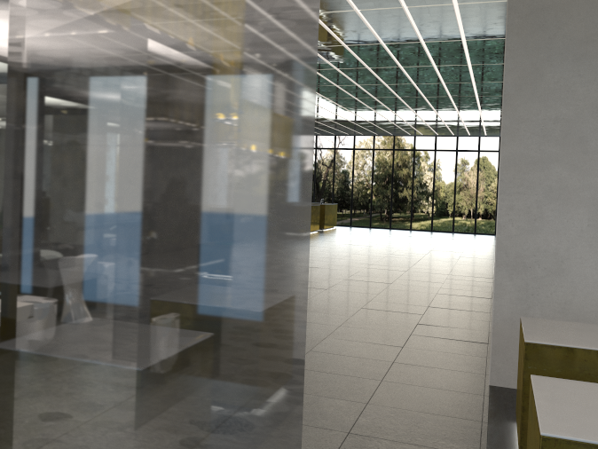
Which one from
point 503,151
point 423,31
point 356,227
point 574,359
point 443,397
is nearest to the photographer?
point 574,359

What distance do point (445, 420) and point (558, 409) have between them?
12.4 ft

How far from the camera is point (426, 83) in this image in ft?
83.9

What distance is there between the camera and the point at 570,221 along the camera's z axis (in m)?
10.4

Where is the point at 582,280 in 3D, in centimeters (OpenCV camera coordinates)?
(338, 68, 1043)

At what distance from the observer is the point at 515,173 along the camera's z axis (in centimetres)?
1055

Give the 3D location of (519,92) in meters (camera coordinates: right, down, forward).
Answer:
(2.72, -1.69, 10.49)

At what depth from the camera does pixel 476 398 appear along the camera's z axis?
9.94 metres

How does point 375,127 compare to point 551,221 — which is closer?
point 551,221

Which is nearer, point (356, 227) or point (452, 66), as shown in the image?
point (452, 66)

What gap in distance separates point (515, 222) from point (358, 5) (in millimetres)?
5983

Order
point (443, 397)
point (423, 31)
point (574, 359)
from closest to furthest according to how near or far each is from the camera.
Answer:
point (574, 359) → point (443, 397) → point (423, 31)

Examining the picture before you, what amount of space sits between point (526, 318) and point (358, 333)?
4.95 meters

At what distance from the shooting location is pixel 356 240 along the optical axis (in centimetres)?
3822

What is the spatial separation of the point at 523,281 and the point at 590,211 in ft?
3.79

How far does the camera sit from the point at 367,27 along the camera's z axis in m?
16.6

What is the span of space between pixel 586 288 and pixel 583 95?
7.82ft

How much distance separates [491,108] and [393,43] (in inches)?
602

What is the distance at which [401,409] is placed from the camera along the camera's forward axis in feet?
30.0

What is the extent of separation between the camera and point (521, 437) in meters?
7.65

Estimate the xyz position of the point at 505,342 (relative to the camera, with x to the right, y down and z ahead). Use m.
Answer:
(2.55, 1.51, 10.65)

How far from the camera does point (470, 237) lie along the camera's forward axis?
150ft

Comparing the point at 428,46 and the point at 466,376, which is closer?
the point at 466,376
